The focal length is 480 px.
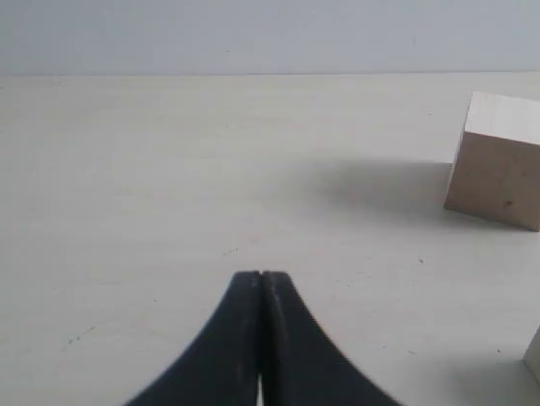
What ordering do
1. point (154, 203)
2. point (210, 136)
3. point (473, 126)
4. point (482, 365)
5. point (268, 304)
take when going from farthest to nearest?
point (210, 136)
point (154, 203)
point (473, 126)
point (482, 365)
point (268, 304)

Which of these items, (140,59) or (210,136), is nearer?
(210,136)

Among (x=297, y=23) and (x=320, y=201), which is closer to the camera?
(x=320, y=201)

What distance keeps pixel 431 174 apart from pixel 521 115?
96mm

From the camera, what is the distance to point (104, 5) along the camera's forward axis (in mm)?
596

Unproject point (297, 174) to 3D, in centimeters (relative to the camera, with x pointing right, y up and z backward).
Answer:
(2.7, 2.8, -47.0)

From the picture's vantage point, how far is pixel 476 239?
393 mm

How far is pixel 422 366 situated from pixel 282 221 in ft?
0.53

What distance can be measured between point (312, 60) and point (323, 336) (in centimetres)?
61.2

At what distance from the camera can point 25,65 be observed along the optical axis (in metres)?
0.64

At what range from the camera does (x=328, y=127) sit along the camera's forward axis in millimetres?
545

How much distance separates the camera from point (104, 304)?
0.34 m

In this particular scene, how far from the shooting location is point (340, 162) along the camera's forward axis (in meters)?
0.48

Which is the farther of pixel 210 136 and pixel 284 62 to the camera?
pixel 284 62

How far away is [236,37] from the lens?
2.069ft

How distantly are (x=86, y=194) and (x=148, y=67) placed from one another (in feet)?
0.90

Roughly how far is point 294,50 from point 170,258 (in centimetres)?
38.5

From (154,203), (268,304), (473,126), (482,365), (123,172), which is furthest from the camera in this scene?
(123,172)

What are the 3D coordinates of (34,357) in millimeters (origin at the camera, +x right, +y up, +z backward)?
(-148, -97, -307)

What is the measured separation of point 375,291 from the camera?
34.9cm

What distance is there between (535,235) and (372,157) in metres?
0.16

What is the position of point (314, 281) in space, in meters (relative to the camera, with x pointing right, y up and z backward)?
(0.033, -0.058, -0.357)

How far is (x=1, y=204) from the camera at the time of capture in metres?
0.43
